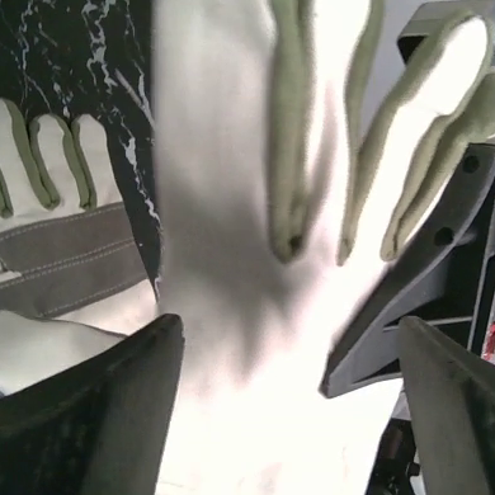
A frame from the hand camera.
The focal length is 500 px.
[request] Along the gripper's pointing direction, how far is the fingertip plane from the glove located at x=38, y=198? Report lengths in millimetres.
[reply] About 215 millimetres.
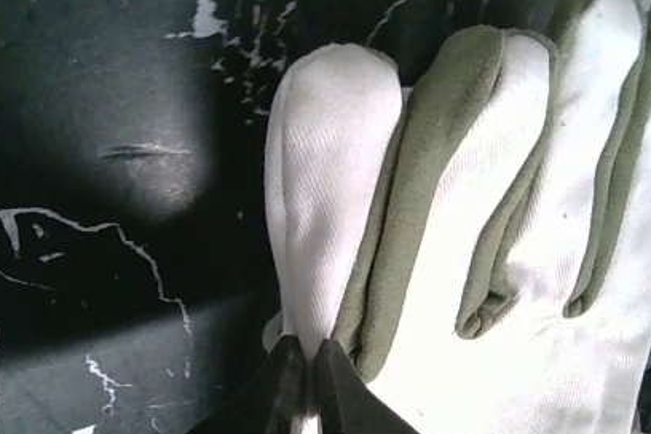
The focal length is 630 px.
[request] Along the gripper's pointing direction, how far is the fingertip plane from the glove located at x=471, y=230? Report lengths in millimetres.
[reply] About 21 millimetres.
